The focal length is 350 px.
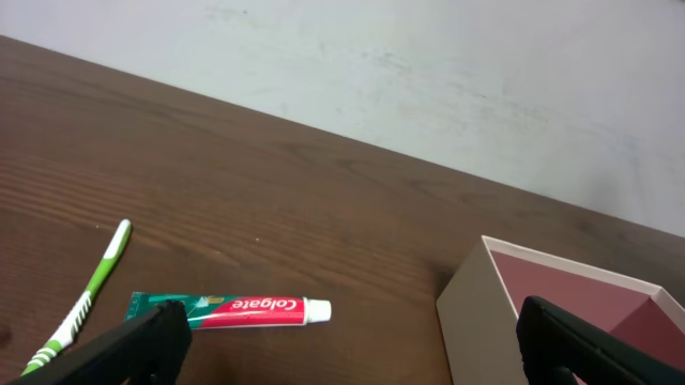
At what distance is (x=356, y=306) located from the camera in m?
0.314

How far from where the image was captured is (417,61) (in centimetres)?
54.9

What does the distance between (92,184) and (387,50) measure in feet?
1.418

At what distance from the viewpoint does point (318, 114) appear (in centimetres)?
60.2

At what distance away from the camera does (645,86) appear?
563 millimetres

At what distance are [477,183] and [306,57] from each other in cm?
37.2

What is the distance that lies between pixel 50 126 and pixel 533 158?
72.6cm

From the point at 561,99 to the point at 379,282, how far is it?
0.471 meters

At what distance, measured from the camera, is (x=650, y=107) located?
58.2 cm

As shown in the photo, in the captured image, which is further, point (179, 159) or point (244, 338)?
point (179, 159)

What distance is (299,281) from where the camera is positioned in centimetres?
31.7

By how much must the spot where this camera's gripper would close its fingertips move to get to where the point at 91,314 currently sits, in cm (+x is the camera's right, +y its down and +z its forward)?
(-17.3, 4.9, 14.0)

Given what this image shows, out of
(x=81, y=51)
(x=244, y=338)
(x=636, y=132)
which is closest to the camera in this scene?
(x=244, y=338)

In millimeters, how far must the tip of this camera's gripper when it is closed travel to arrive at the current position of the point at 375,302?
240

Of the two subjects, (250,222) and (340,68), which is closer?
(250,222)

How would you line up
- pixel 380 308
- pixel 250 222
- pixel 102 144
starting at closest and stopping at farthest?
1. pixel 380 308
2. pixel 250 222
3. pixel 102 144

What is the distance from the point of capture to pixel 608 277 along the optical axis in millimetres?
314

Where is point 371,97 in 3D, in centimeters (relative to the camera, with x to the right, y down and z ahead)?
(4.5, -16.1, 58.3)

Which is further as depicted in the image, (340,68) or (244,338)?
(340,68)

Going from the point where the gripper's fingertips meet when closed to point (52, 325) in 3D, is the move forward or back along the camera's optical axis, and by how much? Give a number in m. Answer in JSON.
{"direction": "forward", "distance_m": 0.127}

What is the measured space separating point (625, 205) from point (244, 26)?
788 mm

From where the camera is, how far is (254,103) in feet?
1.945

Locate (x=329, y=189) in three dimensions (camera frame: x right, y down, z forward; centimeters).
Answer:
(-2.1, -0.5, 46.2)

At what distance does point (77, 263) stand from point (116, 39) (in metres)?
0.434

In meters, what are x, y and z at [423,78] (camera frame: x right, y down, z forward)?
(0.127, -0.187, 0.564)

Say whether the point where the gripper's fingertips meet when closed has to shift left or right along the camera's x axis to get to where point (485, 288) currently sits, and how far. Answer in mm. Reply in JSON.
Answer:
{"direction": "right", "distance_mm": 110}

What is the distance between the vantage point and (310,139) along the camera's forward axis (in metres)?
0.569
